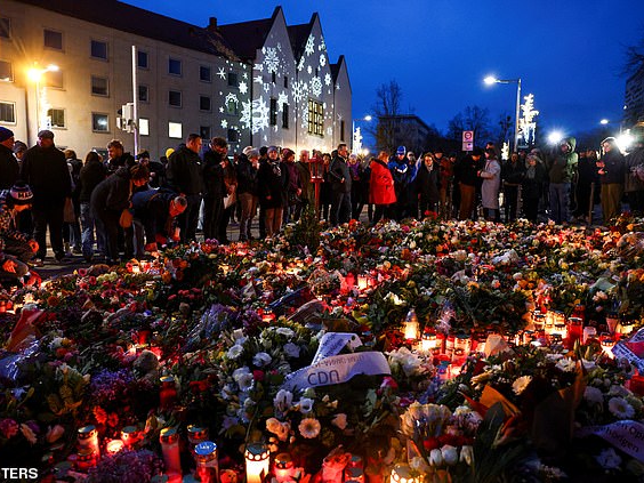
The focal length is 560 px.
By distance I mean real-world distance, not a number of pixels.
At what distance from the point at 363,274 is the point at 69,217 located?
5672 mm

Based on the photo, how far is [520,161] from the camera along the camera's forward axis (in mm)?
14550

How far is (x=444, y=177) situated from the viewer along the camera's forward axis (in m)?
15.3

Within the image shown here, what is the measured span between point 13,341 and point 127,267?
3006 mm

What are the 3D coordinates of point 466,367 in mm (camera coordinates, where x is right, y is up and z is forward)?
(768, -668, 3013)

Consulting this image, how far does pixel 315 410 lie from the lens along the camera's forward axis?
2500 mm

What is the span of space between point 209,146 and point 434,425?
8416 mm

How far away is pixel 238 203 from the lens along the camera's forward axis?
40.0 ft

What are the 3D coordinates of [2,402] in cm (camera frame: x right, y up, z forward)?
(-144, -73, 252)

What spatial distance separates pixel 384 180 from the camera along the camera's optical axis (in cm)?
1297

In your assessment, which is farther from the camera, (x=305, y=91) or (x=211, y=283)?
(x=305, y=91)

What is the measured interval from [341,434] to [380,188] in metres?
10.8

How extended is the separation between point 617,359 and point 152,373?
2645mm

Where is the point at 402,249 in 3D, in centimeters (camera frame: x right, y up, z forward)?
(110, -11, 774)

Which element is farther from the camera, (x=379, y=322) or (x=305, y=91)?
(x=305, y=91)

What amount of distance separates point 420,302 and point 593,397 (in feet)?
8.53

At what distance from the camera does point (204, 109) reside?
38.8 metres

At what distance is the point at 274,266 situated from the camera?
6.70 m

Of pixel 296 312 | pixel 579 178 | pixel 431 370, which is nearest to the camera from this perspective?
pixel 431 370

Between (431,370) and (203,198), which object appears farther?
(203,198)

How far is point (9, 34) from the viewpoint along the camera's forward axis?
2808 cm

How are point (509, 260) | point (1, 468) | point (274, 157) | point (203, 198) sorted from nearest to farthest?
point (1, 468)
point (509, 260)
point (203, 198)
point (274, 157)

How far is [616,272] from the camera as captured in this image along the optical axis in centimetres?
540
